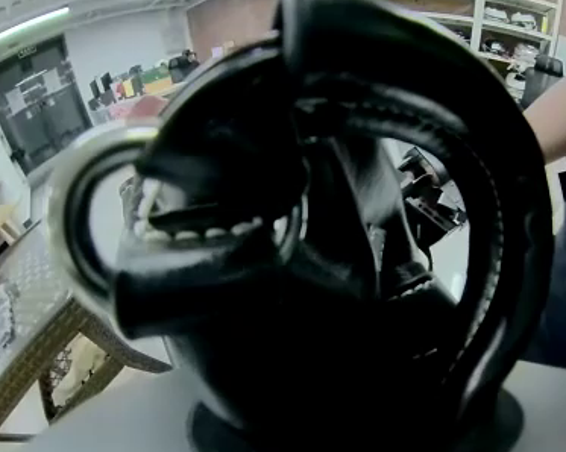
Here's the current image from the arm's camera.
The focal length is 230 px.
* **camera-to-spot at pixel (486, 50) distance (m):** 1.68
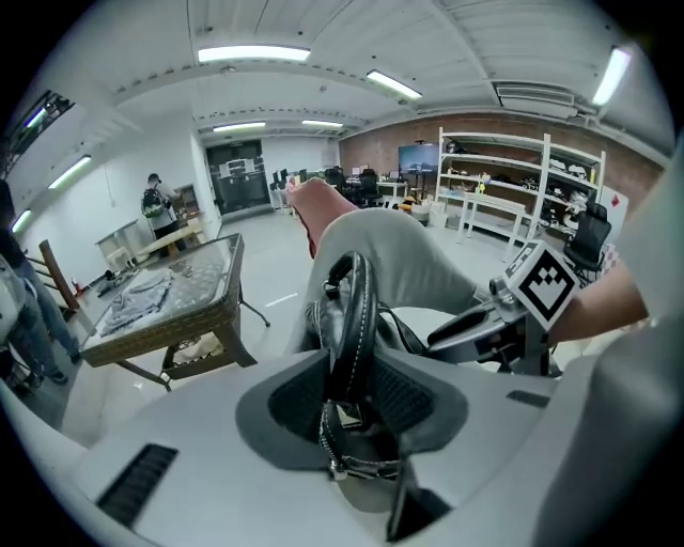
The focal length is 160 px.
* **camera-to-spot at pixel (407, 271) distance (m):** 0.39
